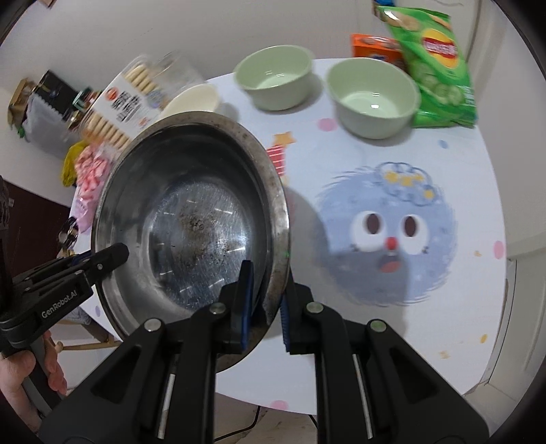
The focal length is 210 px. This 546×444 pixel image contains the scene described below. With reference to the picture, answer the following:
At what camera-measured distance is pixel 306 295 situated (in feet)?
0.291

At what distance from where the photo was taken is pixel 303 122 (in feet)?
0.885

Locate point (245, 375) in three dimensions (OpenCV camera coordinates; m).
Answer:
(-0.022, 0.198, 0.201)

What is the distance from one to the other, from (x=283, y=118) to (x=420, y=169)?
202mm

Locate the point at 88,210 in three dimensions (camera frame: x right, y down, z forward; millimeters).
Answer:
(-354, -8, 314)

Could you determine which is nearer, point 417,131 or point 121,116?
point 417,131

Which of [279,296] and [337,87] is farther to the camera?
[337,87]

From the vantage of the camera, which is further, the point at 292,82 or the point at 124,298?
the point at 292,82

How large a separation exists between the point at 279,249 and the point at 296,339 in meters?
0.043

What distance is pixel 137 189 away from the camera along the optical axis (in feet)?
0.547

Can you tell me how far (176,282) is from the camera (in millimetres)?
163

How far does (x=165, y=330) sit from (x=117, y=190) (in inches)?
5.90

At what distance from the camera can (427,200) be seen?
19.1 cm

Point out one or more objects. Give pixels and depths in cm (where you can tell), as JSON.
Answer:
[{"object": "green chip bag", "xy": [433, 58]}, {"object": "orange box", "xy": [375, 48]}, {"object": "round cartoon-print table", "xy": [392, 222], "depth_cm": 20.1}]

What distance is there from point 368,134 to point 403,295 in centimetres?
18.9

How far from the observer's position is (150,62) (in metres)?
0.290

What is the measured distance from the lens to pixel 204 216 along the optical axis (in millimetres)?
166

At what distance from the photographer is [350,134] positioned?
244 millimetres
